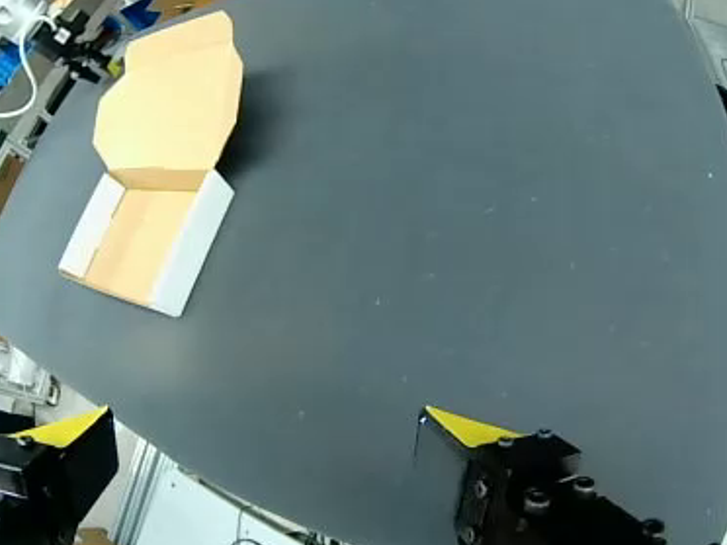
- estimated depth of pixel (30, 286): 473 mm
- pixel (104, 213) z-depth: 448 mm
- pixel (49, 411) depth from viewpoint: 1337 mm
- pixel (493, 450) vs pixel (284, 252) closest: Pixel (493, 450)
